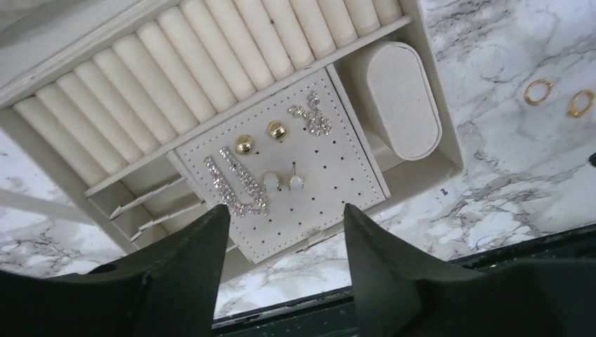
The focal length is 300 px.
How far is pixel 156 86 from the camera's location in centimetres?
17.1

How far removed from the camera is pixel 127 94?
0.171m

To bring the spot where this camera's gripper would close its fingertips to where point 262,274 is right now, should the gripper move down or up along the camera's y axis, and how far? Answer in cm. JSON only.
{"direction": "down", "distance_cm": 9.1}

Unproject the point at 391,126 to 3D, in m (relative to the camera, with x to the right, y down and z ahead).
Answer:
(0.053, -0.027, 0.177)

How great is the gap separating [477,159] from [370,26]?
192 mm

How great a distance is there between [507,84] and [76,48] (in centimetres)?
31.1

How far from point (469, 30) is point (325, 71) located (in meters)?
0.149

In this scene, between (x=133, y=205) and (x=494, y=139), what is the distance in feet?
1.003

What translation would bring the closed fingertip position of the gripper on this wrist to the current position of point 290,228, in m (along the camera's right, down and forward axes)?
(0.000, 0.020, 0.058)

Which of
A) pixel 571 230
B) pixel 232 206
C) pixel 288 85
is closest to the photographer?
pixel 288 85

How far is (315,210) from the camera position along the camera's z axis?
204 mm

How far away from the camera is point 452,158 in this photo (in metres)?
0.198

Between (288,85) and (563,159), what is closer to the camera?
(288,85)

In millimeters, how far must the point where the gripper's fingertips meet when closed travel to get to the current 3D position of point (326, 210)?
61

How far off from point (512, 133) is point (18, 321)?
0.340 meters

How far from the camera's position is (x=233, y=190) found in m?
0.193

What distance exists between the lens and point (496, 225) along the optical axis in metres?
0.326

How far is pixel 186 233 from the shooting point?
103 mm

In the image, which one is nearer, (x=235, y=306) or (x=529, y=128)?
(x=529, y=128)

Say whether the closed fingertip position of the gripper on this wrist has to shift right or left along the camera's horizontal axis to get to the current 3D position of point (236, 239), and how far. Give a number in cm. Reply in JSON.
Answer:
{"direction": "left", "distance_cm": 3.7}

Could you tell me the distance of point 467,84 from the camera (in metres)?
0.257

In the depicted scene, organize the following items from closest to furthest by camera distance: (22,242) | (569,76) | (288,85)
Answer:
(288,85), (569,76), (22,242)

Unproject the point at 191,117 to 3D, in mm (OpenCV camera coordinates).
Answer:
(-65, -33, 181)

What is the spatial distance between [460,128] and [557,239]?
0.659 feet

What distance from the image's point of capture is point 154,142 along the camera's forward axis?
0.606 ft

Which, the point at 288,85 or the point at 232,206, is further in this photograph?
the point at 232,206

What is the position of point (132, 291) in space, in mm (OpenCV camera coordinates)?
(-33, 24, 59)
